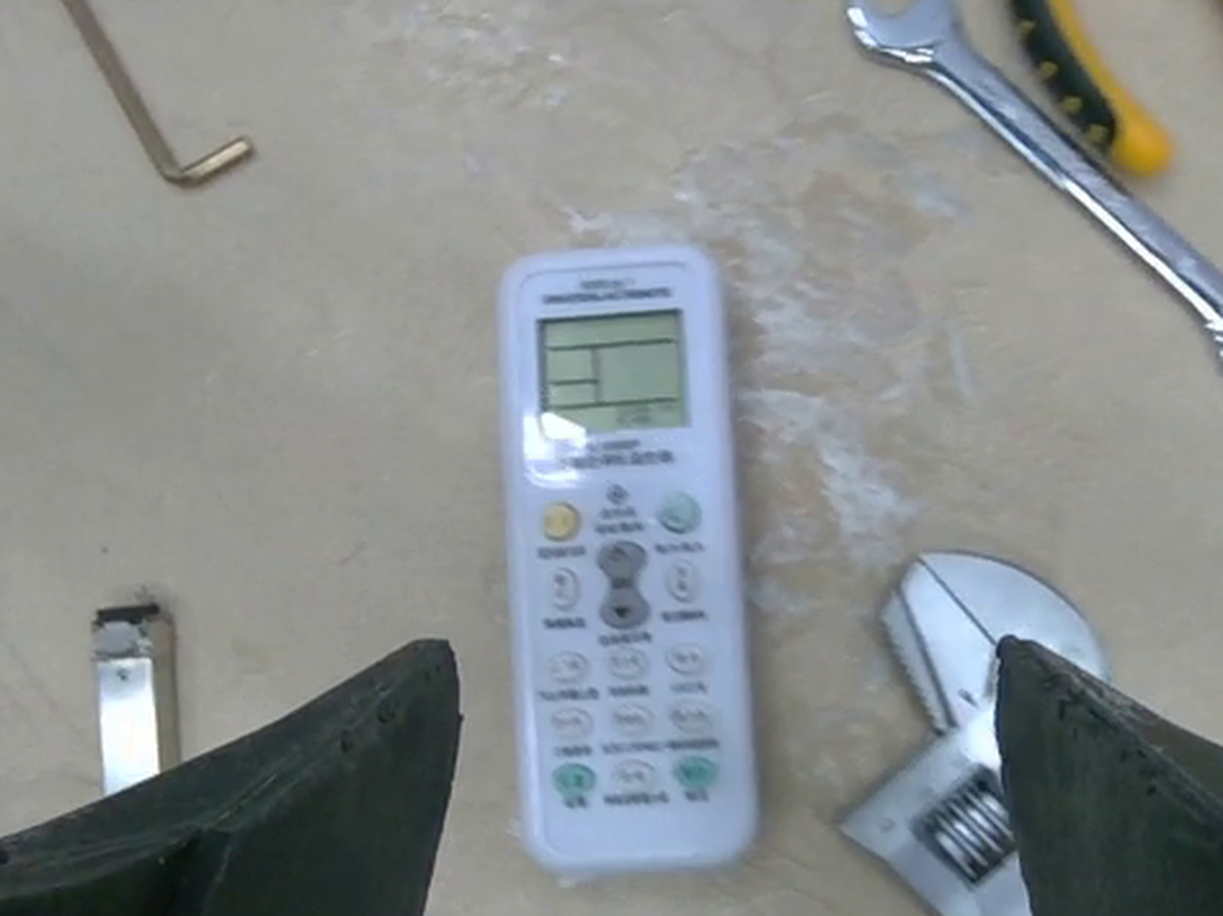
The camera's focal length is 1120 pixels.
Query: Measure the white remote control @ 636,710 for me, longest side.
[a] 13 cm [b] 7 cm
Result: a
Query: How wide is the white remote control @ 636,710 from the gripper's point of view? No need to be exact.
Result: 5 cm
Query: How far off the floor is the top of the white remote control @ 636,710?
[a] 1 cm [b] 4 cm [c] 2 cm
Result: c
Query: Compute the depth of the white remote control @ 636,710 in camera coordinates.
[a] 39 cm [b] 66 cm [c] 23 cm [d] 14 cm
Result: c
